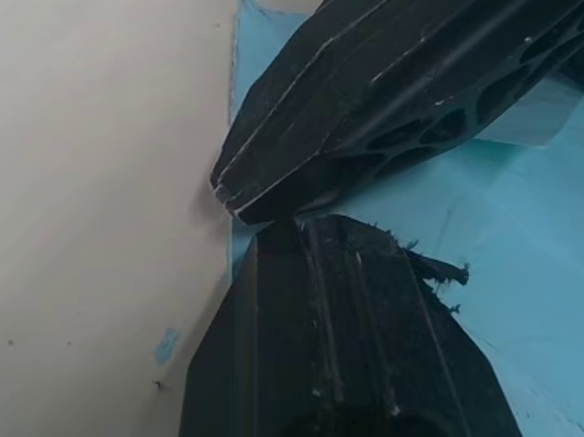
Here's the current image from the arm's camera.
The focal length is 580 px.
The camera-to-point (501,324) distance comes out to nine centimetres.
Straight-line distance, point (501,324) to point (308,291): four centimetres.
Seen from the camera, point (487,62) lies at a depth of eight centimetres.
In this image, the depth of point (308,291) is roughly seven centimetres.
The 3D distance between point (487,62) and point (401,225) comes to three centimetres.
